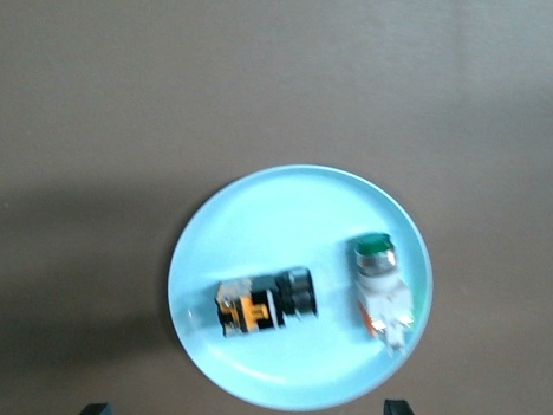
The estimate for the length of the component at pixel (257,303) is 6.5 centimetres.
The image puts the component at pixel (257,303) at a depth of 30.3 centimetres.
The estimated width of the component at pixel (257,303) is 3.7 centimetres.
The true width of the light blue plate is 18.6 centimetres.
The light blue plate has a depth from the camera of 32.0 centimetres.
